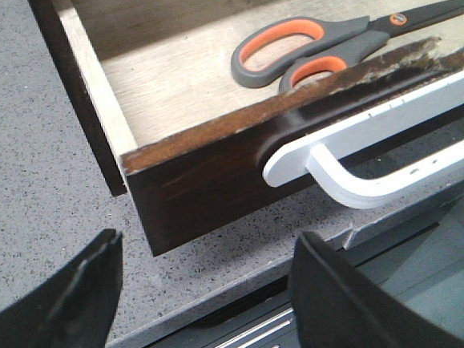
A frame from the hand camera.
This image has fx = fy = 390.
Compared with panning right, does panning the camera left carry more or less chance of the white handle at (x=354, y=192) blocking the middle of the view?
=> less
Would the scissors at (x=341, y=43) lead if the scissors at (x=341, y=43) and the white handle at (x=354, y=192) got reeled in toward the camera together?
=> no
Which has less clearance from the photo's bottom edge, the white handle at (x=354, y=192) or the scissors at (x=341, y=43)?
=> the white handle
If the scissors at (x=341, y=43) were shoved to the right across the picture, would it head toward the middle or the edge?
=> the edge
